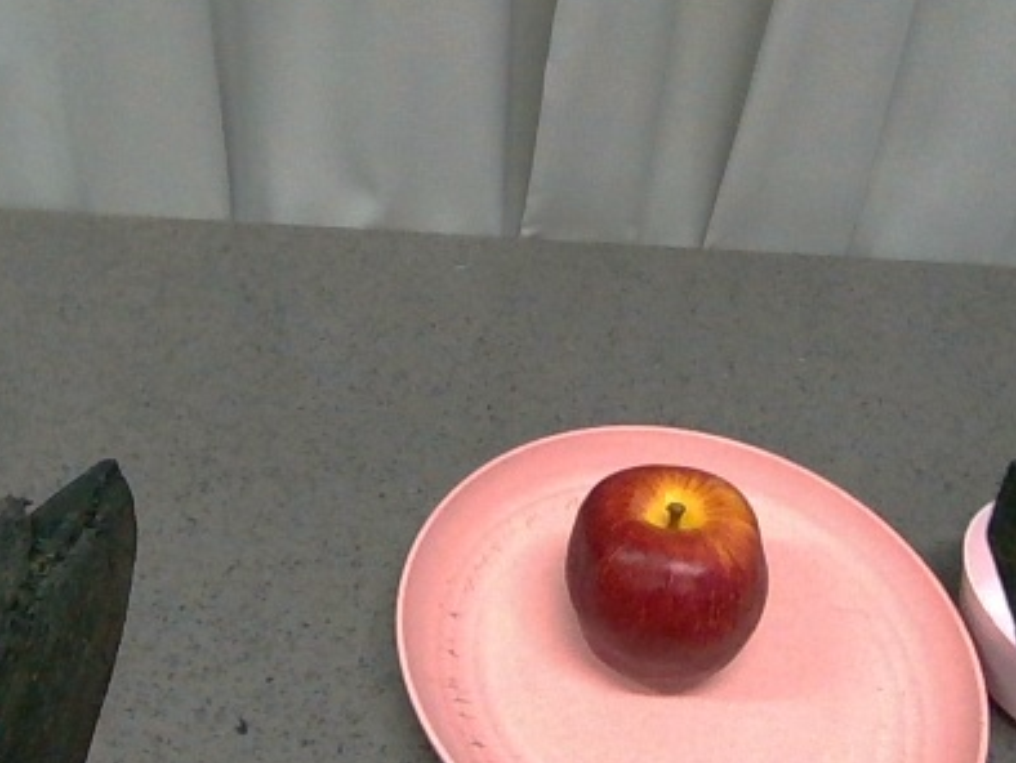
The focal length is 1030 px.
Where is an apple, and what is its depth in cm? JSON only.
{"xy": [669, 568], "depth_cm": 36.5}
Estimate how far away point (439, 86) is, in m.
0.651
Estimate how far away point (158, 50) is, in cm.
64.4
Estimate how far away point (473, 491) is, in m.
0.459
